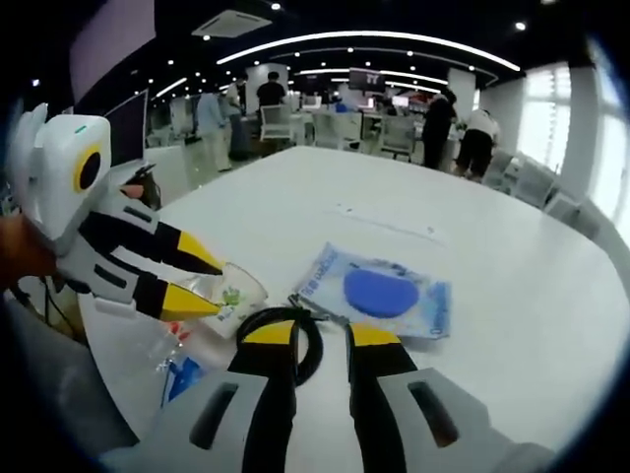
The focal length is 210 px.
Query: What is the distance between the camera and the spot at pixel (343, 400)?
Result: approx. 16.5 cm
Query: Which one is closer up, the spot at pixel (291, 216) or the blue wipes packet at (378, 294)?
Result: the blue wipes packet at (378, 294)
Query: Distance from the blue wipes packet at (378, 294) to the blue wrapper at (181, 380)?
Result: approx. 26.7 cm
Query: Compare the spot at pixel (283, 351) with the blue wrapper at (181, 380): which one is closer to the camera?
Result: the spot at pixel (283, 351)
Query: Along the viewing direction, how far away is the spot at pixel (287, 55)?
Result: approx. 405.4 cm
